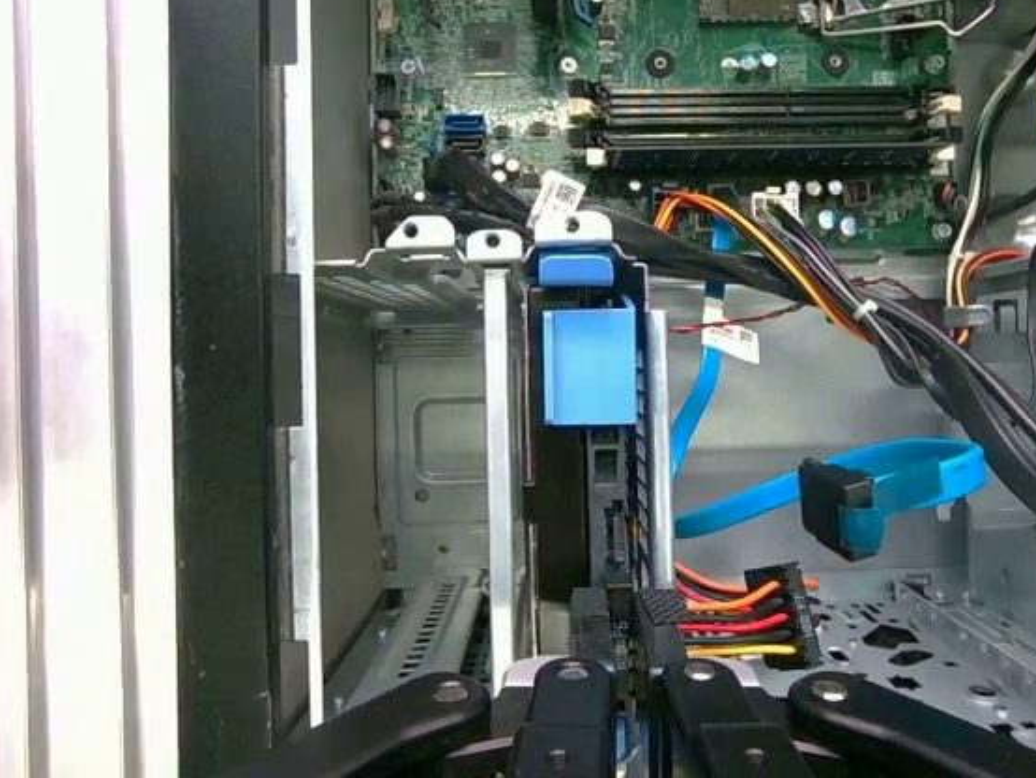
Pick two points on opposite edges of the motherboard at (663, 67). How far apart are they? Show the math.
Physical span ≈ 24.3 cm
Opposite edges: (374, 67), (949, 67)
Span in the image = 949 − 374 = 575 px
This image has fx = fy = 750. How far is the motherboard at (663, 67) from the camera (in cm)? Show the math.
Depth = focal length × physical span ÷ span in the image = 750 × 24.3 ÷ 575 = 31.7 cm
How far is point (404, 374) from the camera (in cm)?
31.8
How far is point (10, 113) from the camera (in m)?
0.322
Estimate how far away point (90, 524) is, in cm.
31.8
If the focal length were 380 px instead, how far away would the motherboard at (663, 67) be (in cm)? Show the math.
Depth = focal length × physical span ÷ span in the image = 380 × 24.3 ÷ 575 = 16.1 cm
